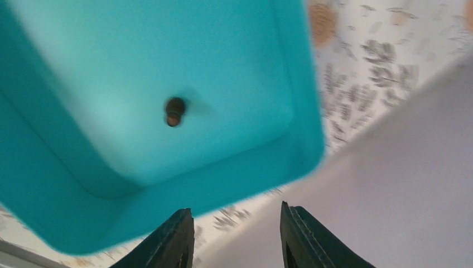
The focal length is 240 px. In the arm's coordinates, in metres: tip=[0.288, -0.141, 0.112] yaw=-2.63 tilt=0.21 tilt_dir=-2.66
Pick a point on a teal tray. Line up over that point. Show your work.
Teal tray: pixel (279, 162)
Spot straight below the gripper: (215, 122)
Error right in the image ≈ 0.045 m
Error up in the image ≈ -0.026 m
Image right, in the arm's axes = (cos(yaw), sin(yaw)) = (cos(-2.63), sin(-2.63)) = (-0.872, -0.490)
Image up, in the arm's axes = (-sin(yaw), cos(yaw)) = (0.490, -0.872)
Move = error right × image right + error up × image up = 0.045 × (-0.872, -0.490) + (-0.026) × (0.490, -0.872) = (-0.052, 0.001) m
Target = tip + move = (0.288, -0.141) + (-0.052, 0.001) = (0.236, -0.140) m
Distance to move = √((-0.052)² + 0.001²) = 0.052 m
Lined up to begin with (within 0.02 m)? 0.052 ≥ 0.02, so no
